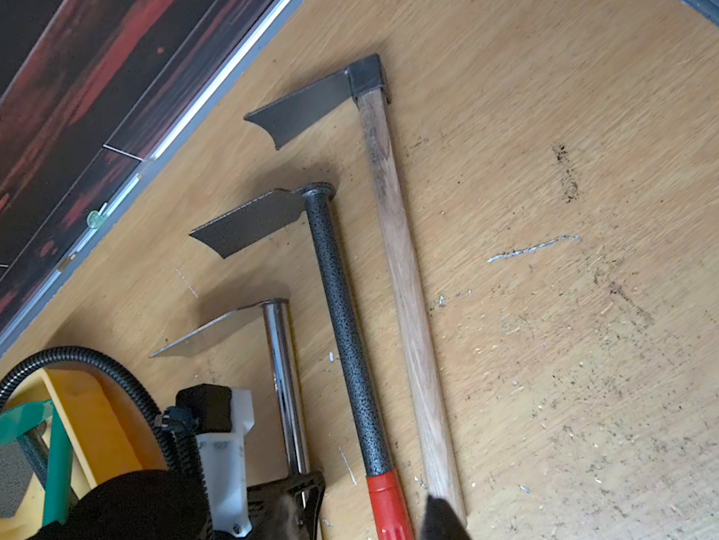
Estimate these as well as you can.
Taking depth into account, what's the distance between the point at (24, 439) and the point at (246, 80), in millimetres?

472 millimetres or so.

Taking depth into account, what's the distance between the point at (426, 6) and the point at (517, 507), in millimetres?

395 millimetres or so.

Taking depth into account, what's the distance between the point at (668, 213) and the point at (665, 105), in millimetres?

72 millimetres or so.

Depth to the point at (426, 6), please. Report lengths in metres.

It's about 0.390 metres away.

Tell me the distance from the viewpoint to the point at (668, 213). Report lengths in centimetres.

Depth: 28.9 centimetres.

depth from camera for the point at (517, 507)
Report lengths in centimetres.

Depth: 29.8 centimetres.

